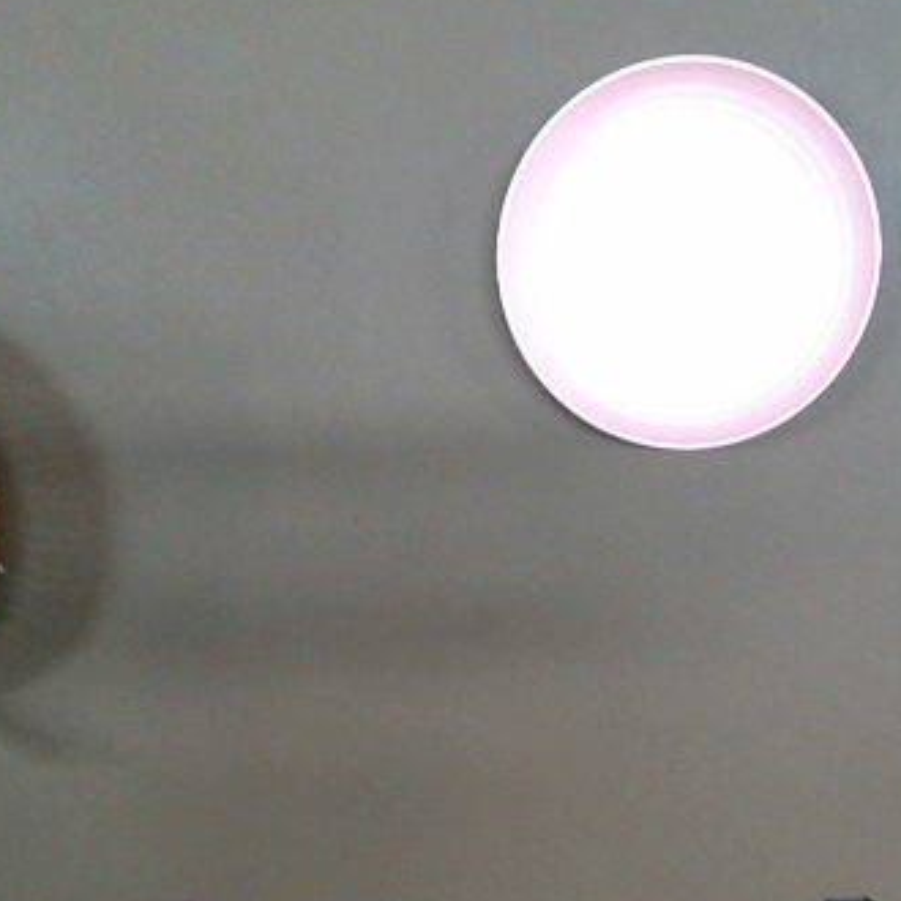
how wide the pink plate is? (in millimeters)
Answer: 197 mm.
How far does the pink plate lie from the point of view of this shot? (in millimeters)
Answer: 554 mm.
